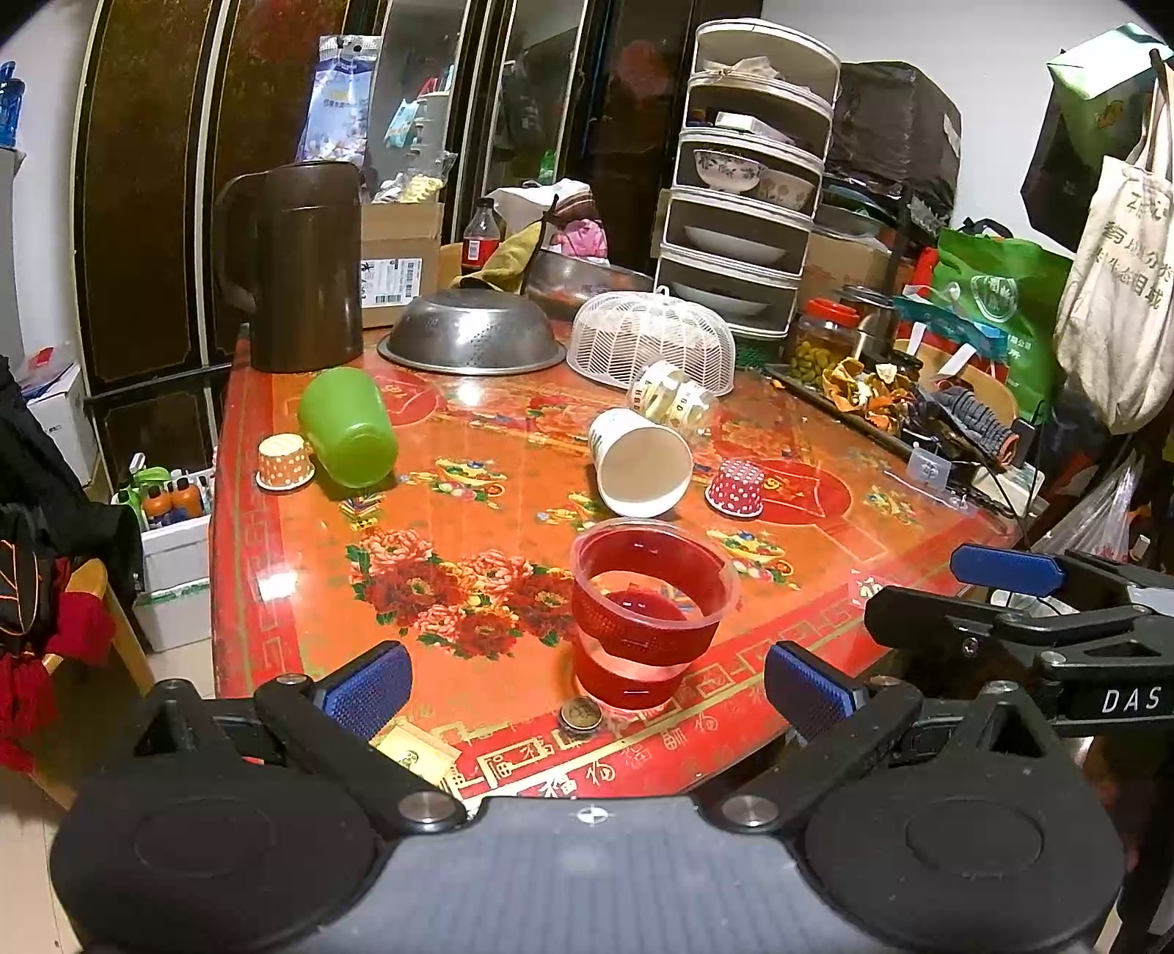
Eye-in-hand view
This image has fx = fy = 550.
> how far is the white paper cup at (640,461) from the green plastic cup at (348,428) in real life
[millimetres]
212
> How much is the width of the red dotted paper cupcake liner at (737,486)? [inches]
1.8
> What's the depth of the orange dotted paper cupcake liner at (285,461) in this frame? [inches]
14.5
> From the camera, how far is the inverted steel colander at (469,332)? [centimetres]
63.6
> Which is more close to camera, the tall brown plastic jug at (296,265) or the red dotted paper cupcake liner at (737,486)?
red dotted paper cupcake liner
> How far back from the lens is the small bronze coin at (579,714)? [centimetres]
25.8
